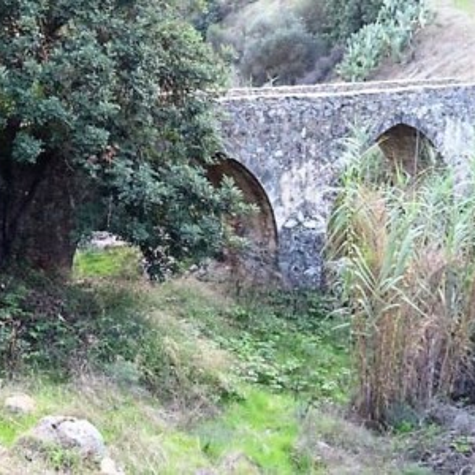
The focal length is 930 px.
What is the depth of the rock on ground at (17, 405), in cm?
667.6
